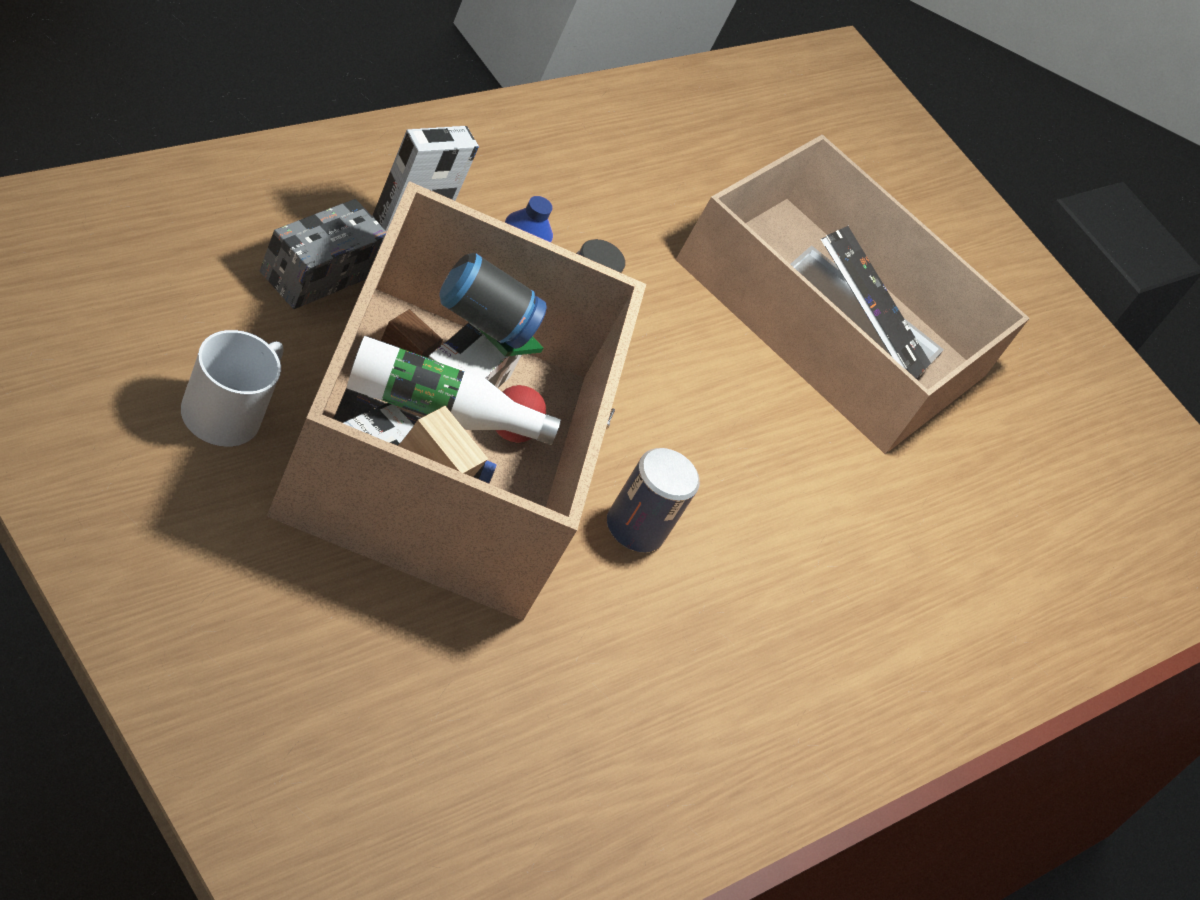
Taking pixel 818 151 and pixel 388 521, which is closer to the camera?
pixel 388 521

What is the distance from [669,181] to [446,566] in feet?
2.706

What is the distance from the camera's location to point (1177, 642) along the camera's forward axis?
2.579 meters

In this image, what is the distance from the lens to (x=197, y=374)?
2.167 m

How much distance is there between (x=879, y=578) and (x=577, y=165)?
2.330 ft

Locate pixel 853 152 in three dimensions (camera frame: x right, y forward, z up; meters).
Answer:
(0.373, 2.985, 0.438)

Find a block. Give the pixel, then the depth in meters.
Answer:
[444, 442], 2.127 meters

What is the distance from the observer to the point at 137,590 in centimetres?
206.1

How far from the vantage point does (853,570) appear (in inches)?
96.42

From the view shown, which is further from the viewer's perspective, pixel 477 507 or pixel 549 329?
pixel 549 329

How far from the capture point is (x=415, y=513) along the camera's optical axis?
2128mm

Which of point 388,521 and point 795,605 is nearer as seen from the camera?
point 388,521

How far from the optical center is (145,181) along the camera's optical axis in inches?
95.43

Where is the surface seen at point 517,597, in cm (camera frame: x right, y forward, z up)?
(-8.9, 219.2, -15.9)

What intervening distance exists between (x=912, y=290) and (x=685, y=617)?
0.710m

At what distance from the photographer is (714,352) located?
8.537ft

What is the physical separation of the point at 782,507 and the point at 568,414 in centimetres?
28.6

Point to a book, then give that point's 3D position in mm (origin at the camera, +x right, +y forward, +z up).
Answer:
(876, 301), at (357, 2619, 192)

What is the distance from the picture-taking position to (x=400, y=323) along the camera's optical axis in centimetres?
237.5
